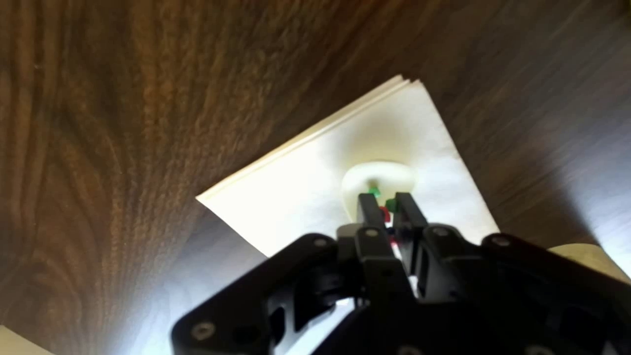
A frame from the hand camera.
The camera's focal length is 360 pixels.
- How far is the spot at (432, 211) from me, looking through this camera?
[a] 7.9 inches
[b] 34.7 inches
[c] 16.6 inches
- [a]
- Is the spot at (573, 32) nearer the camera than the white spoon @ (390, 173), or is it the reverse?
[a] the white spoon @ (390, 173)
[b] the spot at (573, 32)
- [b]
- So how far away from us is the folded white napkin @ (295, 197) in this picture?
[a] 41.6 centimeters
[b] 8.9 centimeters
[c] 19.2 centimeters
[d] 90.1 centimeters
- [c]
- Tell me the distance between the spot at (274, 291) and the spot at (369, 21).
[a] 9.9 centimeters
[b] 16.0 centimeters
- [a]
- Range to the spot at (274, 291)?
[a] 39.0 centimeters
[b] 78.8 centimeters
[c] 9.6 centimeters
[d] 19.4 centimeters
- [c]
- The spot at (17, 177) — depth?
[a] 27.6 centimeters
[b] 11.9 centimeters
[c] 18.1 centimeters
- [c]
